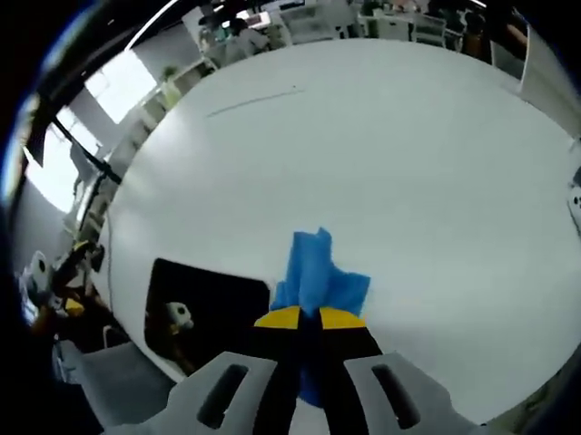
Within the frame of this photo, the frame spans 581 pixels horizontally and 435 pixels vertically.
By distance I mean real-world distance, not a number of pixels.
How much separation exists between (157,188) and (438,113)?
1.973ft

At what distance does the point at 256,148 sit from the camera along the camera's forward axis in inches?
11.53

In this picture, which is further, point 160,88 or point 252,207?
point 160,88

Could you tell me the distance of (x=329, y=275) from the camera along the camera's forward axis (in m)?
0.116

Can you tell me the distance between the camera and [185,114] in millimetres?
531

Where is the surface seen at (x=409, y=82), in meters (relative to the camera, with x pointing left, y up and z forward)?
(-0.247, 0.310, 0.289)

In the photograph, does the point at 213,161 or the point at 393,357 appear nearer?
the point at 393,357

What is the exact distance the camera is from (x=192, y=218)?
0.266 metres

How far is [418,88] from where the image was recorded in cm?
27.4

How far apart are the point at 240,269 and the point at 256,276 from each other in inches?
0.93

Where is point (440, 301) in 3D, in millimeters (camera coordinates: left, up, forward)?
(-136, -77, 134)

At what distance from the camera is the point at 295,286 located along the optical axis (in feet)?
0.398

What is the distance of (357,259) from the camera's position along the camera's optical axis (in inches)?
7.00

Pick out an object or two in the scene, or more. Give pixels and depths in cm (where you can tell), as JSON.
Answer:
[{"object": "big round white table", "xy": [408, 163], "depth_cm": 20.7}, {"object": "crumpled cloth", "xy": [318, 272], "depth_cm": 11.5}, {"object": "mirror", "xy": [204, 308]}]

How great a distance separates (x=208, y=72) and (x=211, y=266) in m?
4.992

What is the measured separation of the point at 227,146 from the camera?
323 mm

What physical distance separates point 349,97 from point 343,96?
0.013m

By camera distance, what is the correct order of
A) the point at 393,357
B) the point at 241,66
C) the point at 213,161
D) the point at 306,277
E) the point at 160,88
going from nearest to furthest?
the point at 393,357 < the point at 306,277 < the point at 213,161 < the point at 241,66 < the point at 160,88
